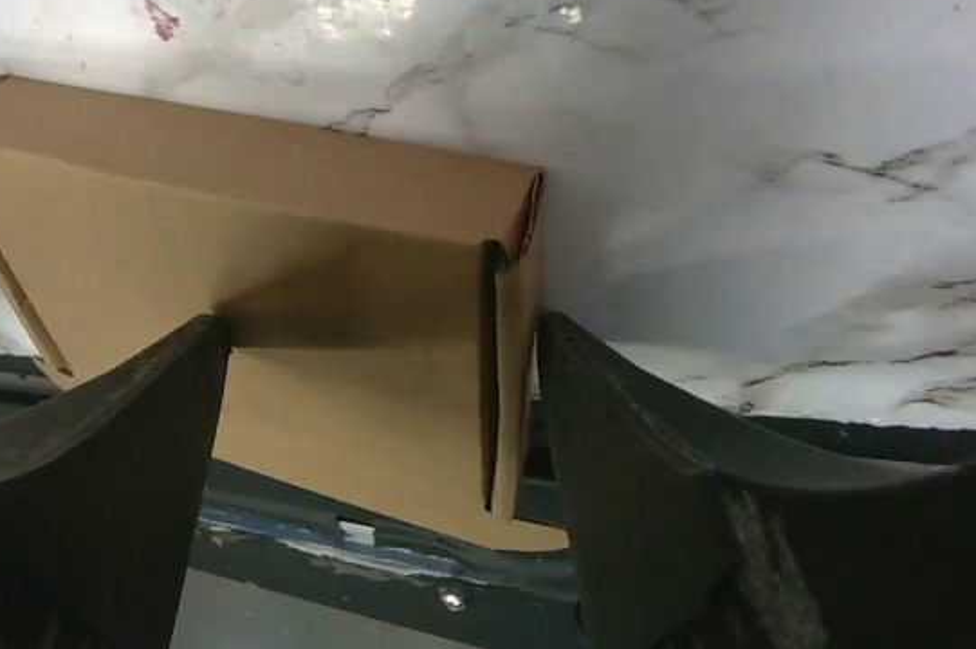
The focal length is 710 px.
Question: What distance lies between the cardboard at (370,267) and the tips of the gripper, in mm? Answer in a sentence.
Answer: The distance from the fingertips to the cardboard at (370,267) is 30 millimeters.

